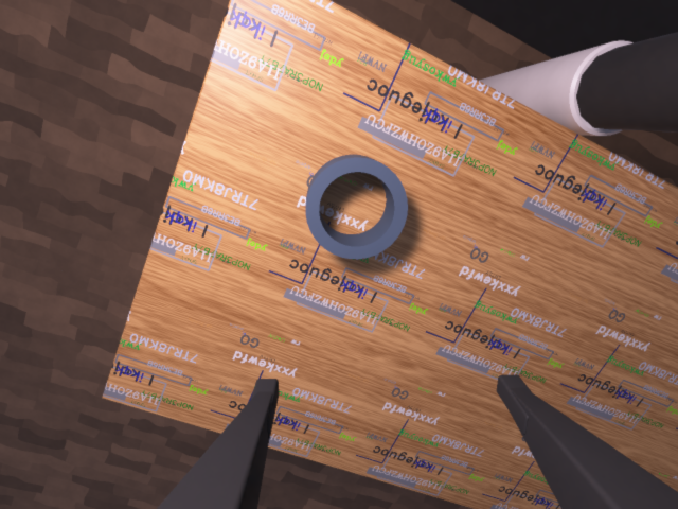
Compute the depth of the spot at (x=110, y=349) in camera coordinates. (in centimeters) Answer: Somewhere near 131.0 centimeters.
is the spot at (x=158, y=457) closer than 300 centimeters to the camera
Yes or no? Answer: yes
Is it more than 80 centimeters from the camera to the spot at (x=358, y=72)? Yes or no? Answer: no
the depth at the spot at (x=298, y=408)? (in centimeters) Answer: The spot at (x=298, y=408) sits about 51.5 centimeters away.
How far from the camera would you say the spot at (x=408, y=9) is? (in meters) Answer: It's about 1.052 meters away.
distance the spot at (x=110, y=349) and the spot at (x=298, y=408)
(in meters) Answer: Around 1.078 meters.
